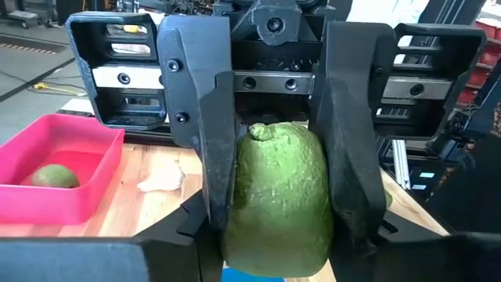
The sideways correction needed to align the end effector with the green oval fruit near (273, 188) is 0.3 centimetres to the left.
